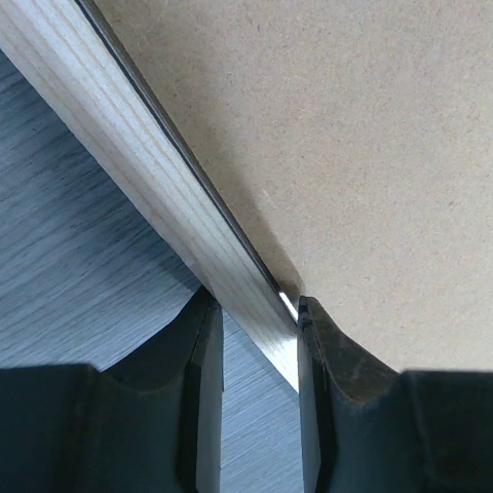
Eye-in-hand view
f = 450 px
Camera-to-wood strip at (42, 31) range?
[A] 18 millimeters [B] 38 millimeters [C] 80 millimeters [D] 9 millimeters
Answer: C
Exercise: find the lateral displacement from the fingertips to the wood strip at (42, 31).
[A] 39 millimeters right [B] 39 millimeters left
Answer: B
